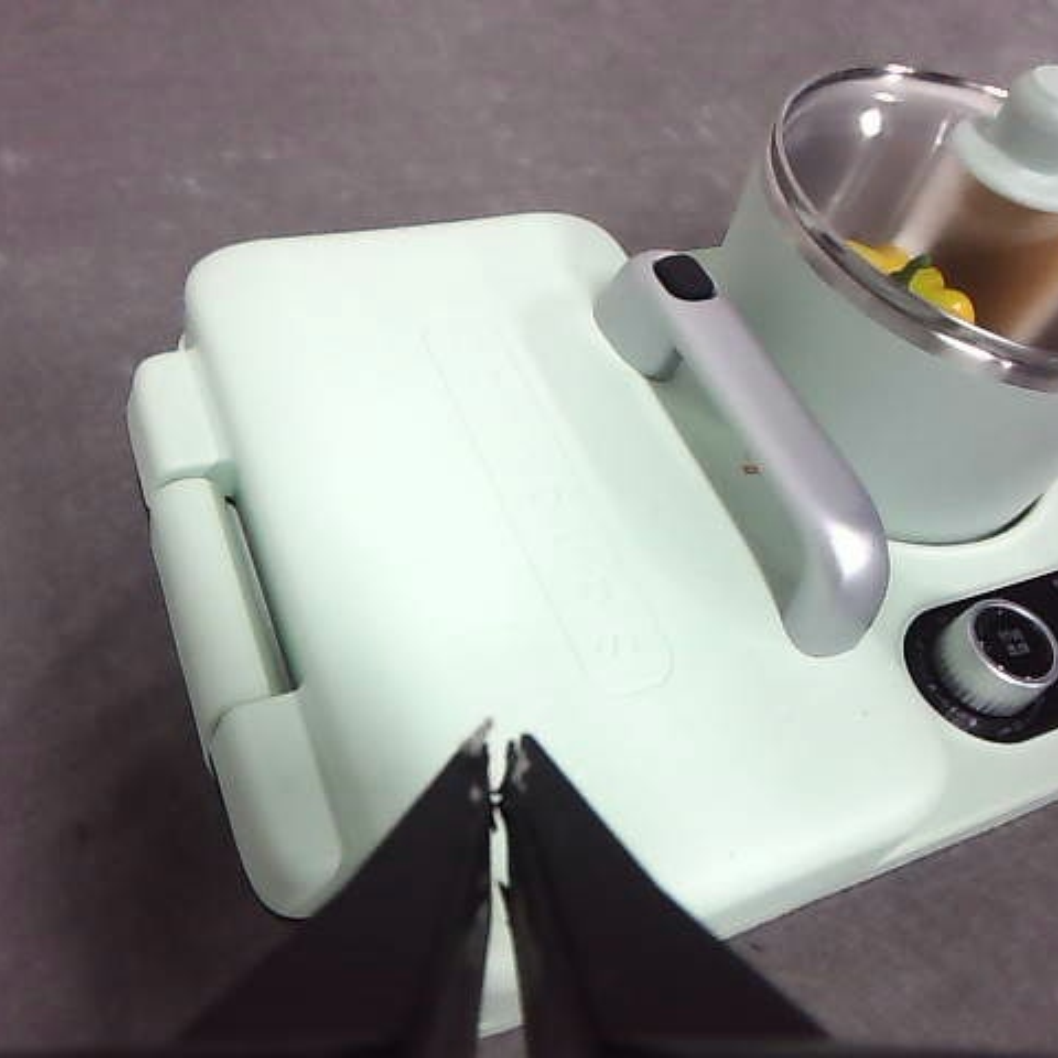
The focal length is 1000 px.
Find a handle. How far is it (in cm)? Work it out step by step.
Pixel: (662, 309)
Endpoints: (639, 256), (867, 628)
Apparent span = √((867 − 639)² + (628 − 256)²) = 436 px
Physical span ≈ 13.6 cm
Depth = focal length × physical span / apparent span = 1000 × 13.6 / 436 = 31.2 cm
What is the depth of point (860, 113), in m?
0.368
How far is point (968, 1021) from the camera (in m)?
0.322
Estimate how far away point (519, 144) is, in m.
0.566
